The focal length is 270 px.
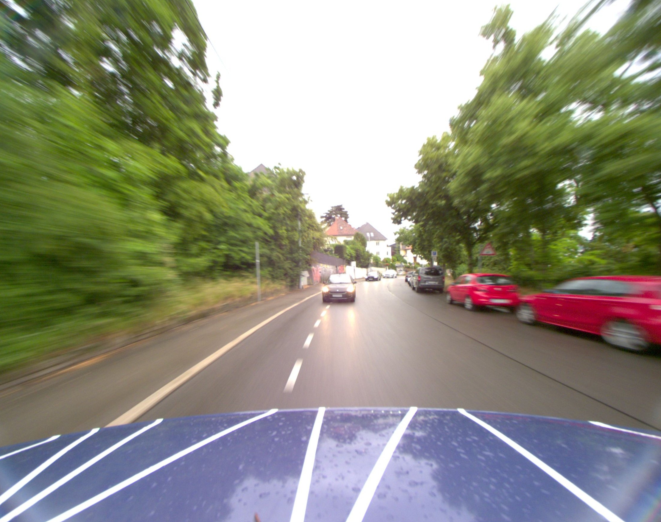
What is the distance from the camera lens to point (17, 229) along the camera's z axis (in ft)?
13.2

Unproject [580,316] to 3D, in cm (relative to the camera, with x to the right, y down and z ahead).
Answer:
(542, 122, 602)

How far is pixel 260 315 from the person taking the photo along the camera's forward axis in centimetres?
1010

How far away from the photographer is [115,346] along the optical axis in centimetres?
516

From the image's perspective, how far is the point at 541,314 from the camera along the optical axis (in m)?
7.23

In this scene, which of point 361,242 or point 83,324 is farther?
point 361,242

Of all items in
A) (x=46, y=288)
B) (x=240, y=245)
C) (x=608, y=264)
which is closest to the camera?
(x=46, y=288)

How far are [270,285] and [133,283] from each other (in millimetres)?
11863

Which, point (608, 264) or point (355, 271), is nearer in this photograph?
point (608, 264)

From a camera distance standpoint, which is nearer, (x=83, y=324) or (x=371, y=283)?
(x=83, y=324)

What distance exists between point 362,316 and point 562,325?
18.5ft

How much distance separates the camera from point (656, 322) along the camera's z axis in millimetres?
4724

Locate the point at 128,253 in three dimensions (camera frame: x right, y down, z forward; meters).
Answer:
(-4.88, -0.16, 6.39)

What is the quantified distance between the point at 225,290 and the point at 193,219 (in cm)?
284

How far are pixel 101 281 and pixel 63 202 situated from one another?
1.49 metres

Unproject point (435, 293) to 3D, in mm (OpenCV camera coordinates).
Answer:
(7995, 2509, 20876)

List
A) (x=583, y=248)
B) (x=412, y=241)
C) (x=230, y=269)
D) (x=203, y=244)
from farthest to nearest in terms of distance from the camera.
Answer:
(x=412, y=241) → (x=583, y=248) → (x=230, y=269) → (x=203, y=244)

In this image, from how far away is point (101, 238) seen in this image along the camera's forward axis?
16.1ft

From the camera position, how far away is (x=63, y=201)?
4466 millimetres

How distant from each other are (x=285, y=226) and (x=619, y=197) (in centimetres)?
1600

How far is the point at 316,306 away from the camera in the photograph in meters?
12.9

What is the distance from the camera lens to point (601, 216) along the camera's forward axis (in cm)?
799

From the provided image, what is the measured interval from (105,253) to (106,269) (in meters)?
0.78
